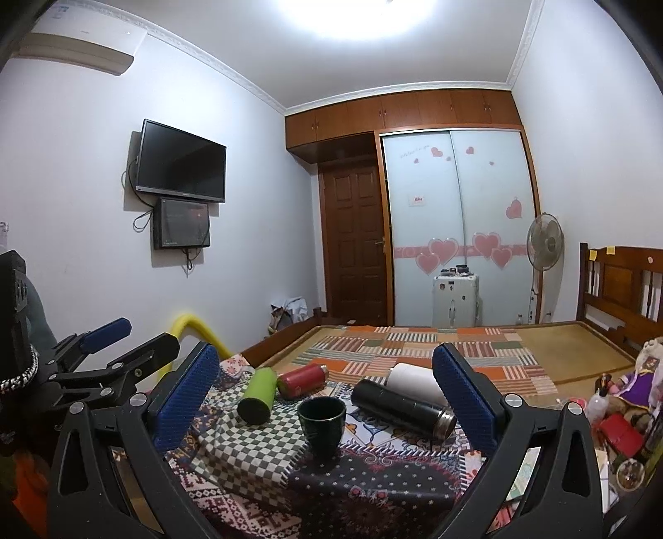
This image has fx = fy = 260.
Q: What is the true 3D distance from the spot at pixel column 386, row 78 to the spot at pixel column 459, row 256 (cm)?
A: ~185 centimetres
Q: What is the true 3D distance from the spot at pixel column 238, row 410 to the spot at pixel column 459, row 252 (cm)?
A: ~222 centimetres
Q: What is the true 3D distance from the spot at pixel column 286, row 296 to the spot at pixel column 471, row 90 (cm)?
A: ~291 centimetres
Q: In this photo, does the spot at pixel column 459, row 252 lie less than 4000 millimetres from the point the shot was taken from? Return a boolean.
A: True
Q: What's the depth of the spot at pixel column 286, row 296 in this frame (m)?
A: I'd say 2.59 metres.
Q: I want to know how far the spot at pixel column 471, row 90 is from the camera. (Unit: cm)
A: Close to 175 centimetres.
